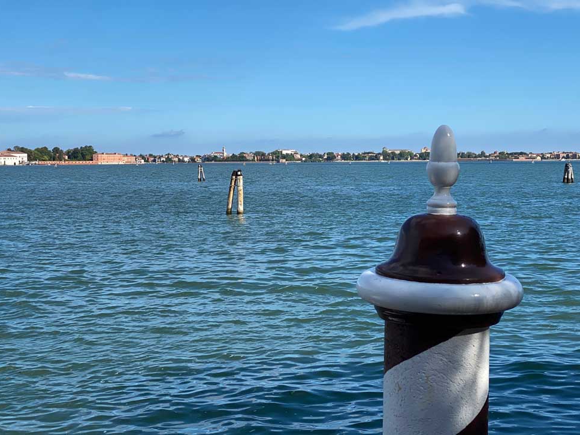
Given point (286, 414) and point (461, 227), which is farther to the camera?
point (286, 414)

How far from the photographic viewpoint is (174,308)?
48.0 feet

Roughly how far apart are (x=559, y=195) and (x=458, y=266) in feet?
227

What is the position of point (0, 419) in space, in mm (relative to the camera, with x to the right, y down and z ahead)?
(-3457, 2407, 8366)

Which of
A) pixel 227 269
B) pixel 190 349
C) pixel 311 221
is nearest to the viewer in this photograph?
pixel 190 349

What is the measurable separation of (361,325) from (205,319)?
3089mm

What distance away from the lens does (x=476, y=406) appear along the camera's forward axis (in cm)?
252

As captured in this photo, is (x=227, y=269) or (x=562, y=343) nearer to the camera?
(x=562, y=343)

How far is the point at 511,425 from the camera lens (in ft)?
24.4

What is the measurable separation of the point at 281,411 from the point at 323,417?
0.54 m

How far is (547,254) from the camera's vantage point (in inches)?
896

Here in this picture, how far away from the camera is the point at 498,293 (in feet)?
7.73

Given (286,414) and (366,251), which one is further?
(366,251)

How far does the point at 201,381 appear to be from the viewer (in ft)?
30.8

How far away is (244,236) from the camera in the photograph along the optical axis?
2991 cm

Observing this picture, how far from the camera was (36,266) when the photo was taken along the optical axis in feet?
70.4

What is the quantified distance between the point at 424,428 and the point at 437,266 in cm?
60

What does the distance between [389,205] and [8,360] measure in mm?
44790

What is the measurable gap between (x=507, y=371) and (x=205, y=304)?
7.48 m

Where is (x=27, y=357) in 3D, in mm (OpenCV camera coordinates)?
(-4144, 2213, 11072)

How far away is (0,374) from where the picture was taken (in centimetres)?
1016

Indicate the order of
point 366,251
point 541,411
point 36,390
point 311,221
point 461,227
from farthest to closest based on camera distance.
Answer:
1. point 311,221
2. point 366,251
3. point 36,390
4. point 541,411
5. point 461,227

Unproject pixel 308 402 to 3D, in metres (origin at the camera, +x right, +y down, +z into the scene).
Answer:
(0.23, 2.25, 8.42)
